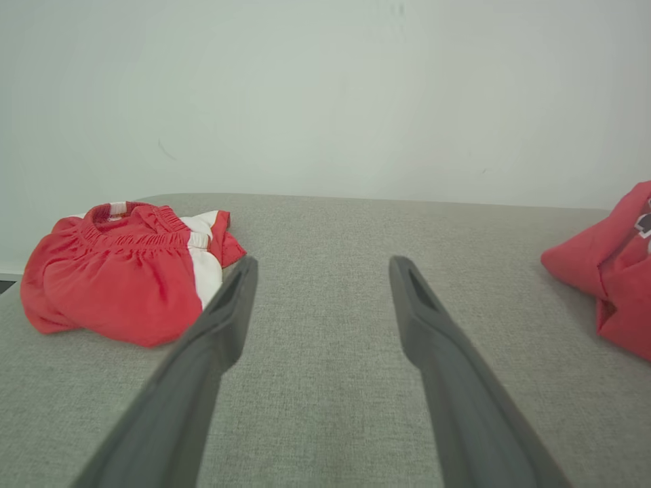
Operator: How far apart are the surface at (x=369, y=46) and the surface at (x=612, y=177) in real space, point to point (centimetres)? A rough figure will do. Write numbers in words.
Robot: Fifty-two centimetres.
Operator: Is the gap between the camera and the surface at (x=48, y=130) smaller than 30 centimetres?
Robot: No.
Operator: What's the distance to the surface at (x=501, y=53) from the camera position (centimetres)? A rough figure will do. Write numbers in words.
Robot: Fifty-three centimetres.
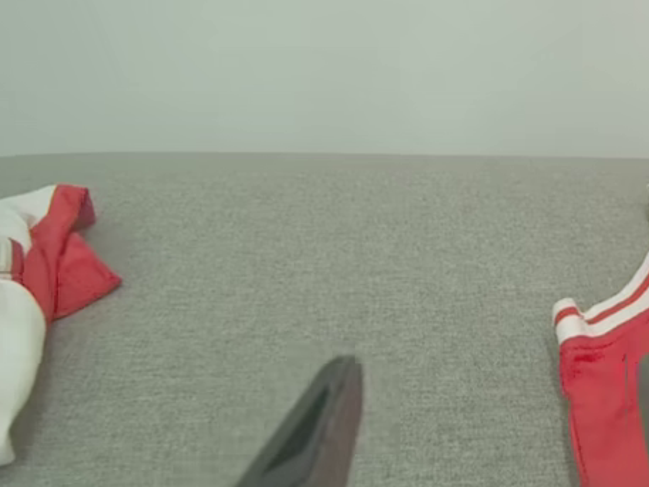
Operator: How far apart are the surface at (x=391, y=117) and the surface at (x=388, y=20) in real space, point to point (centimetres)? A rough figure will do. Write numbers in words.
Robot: Seven centimetres.
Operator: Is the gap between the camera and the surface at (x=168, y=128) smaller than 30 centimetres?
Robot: No.
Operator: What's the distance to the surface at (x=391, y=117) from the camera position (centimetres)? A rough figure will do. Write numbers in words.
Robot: Sixty centimetres.
